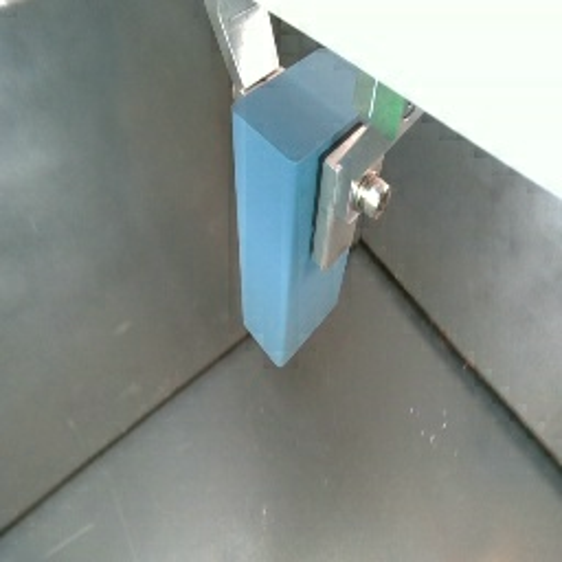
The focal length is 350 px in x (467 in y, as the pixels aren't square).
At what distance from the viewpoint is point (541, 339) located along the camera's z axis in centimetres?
23.9

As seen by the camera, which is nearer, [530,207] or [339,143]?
[339,143]

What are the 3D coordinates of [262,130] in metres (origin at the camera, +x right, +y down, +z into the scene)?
(-0.004, -0.040, 0.120)

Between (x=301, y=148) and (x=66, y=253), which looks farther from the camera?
(x=66, y=253)

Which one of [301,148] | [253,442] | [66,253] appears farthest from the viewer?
[253,442]

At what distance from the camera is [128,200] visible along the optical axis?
230 millimetres

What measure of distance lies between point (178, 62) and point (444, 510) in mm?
290

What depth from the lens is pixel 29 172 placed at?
0.670ft

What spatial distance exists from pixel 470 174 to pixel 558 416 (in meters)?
0.14

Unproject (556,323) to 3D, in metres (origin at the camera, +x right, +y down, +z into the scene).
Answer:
(0.195, 0.021, 0.235)

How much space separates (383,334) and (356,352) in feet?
0.09

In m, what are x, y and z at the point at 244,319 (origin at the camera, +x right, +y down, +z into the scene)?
(-0.017, 0.016, 0.202)

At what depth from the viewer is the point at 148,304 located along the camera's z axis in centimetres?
24.1

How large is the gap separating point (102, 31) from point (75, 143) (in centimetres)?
5.6

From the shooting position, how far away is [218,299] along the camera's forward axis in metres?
0.26

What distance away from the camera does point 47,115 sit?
0.21 metres

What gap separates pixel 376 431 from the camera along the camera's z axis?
0.25 meters

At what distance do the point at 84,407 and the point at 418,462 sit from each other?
0.23 metres

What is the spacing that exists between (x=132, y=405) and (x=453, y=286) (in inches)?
9.93

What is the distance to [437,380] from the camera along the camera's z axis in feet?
0.88

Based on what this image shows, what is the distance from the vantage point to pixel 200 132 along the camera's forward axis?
0.25m

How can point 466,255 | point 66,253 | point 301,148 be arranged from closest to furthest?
point 301,148, point 66,253, point 466,255

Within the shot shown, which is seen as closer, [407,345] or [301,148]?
[301,148]
